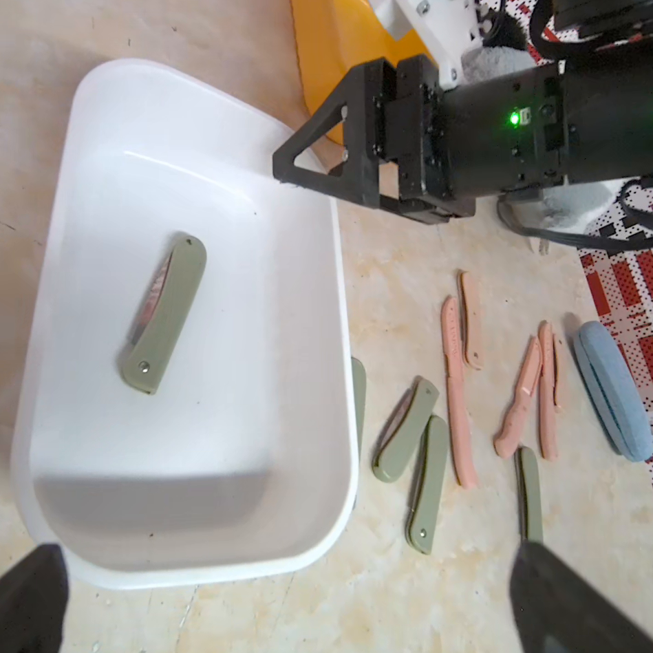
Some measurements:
depth to the white oblong plastic box located at <199, 484>	10.4 inches
the white oblong plastic box located at <199, 484> width	6.4 inches
